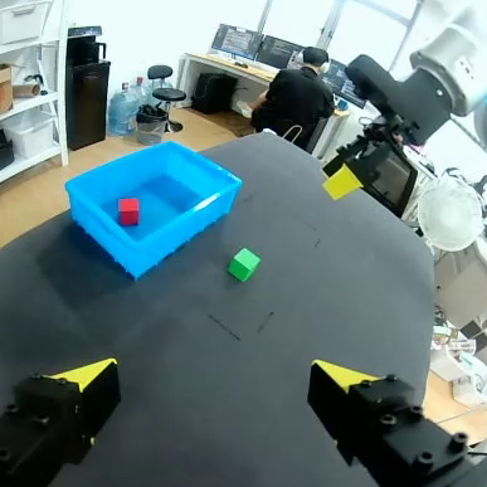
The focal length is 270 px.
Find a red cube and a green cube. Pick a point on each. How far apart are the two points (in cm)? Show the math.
Red cube: pixel (128, 210), depth ≈ 36.5 cm
Green cube: pixel (243, 264), depth ≈ 35.9 cm
Offset in the image plane ≈ 18.1 cm
Depth offset = 36.5 - 35.9 = 0.6 cm
Total distance = √(offset in the image plane² + depth offset²) = √(18.1² + 0.6²) = 18.1 cm
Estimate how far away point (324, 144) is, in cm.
238.7
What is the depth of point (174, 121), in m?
2.266
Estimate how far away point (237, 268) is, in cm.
36.9
